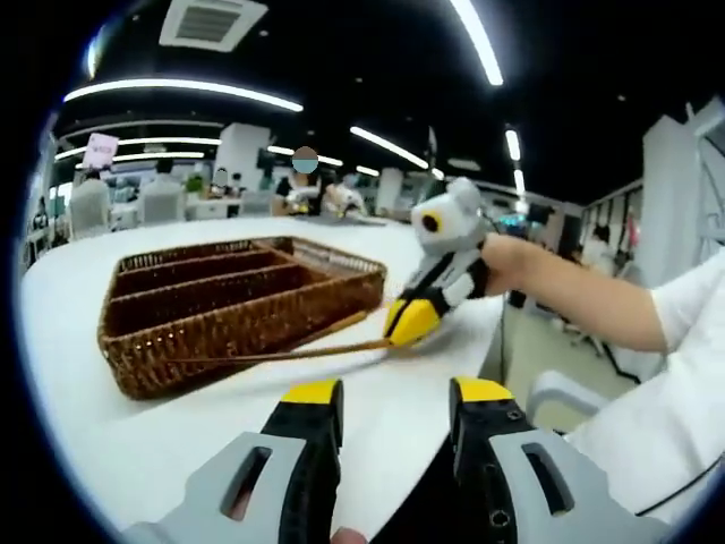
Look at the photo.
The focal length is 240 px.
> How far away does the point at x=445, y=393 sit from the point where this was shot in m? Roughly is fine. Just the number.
0.2
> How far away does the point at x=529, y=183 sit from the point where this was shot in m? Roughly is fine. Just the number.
3.9
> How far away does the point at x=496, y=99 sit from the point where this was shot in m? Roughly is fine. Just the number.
2.2
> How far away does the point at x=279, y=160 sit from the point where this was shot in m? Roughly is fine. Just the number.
3.5
